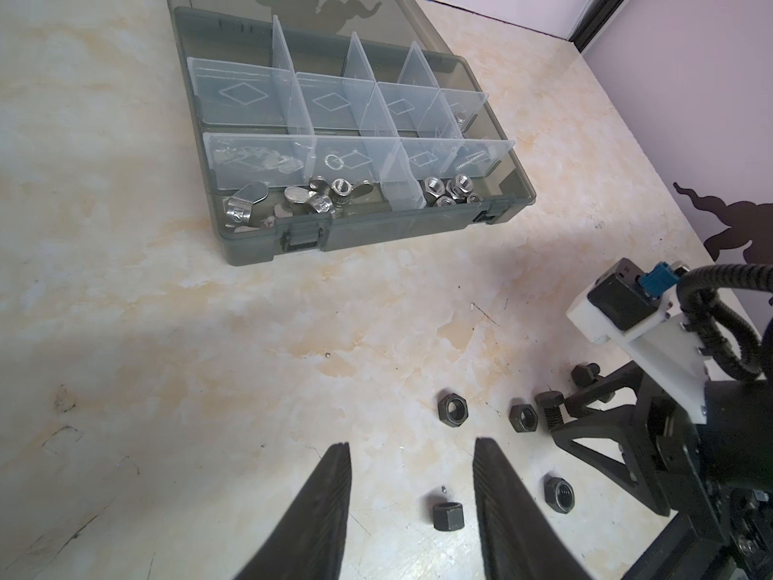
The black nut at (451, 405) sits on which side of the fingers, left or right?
Right.

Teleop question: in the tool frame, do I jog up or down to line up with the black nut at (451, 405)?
Down.

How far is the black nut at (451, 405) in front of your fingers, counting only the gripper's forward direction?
About 12.7 cm.

